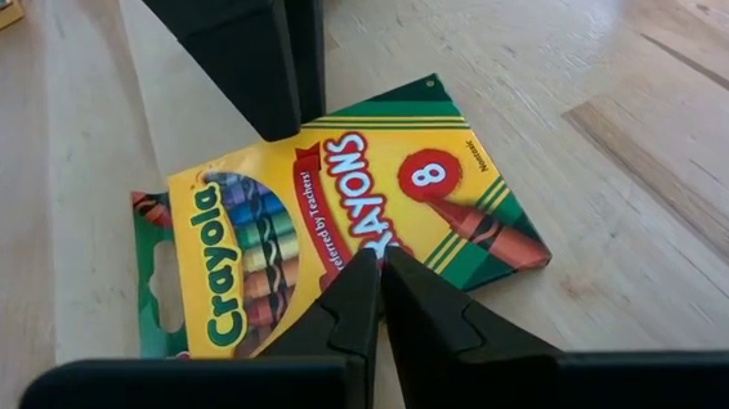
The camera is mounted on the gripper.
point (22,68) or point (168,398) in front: point (168,398)
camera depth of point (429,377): 2.9 inches
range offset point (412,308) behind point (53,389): 1.9 inches
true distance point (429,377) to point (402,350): 0.7 inches
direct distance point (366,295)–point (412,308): 0.4 inches
